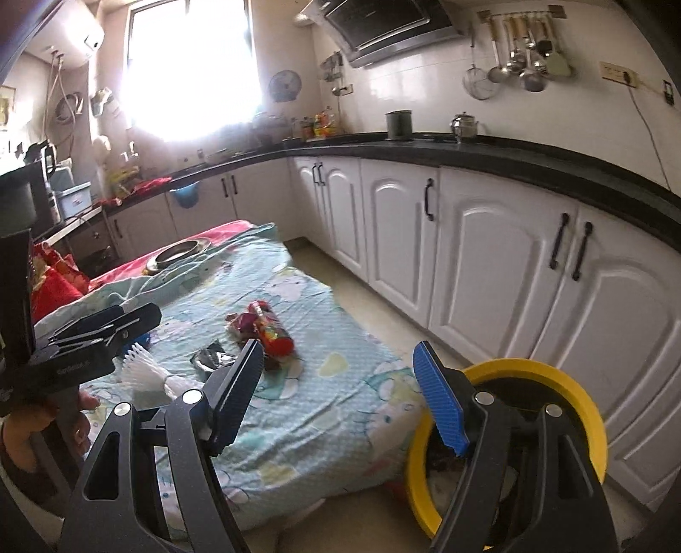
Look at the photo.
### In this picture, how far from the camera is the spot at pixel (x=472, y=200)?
0.582 m

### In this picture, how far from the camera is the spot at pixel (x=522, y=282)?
0.522 m

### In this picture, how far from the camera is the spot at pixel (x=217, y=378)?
0.090 m

